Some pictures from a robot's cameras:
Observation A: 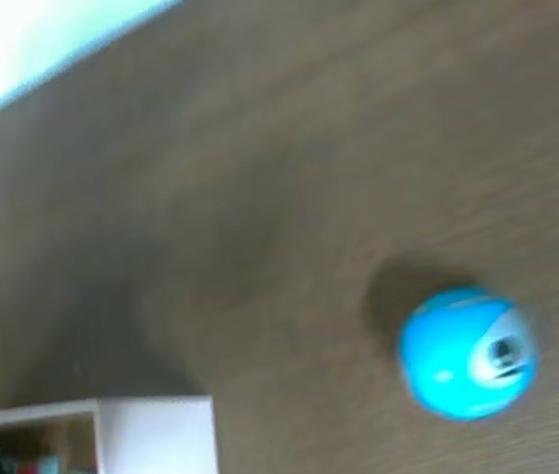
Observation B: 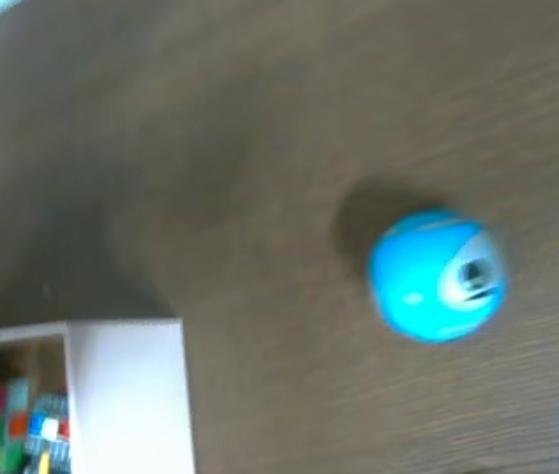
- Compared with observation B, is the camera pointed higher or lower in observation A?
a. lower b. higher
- b.
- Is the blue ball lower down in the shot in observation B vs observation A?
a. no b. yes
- a.
